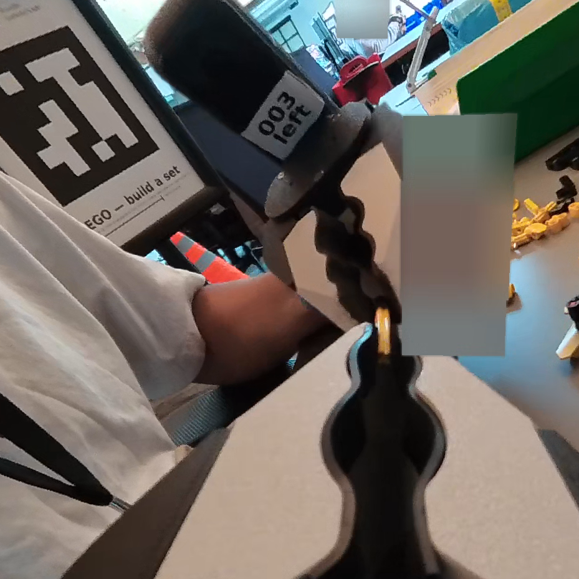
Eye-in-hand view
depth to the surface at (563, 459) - 7.6 cm
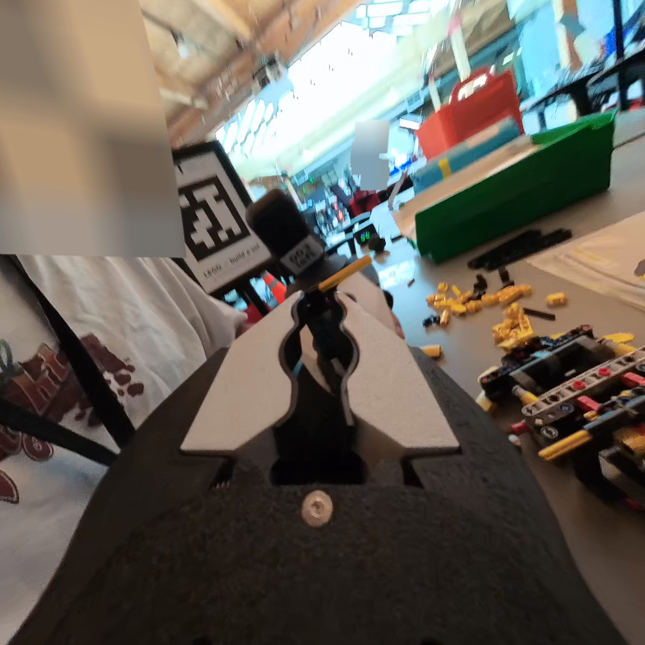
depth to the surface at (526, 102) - 435.6 cm
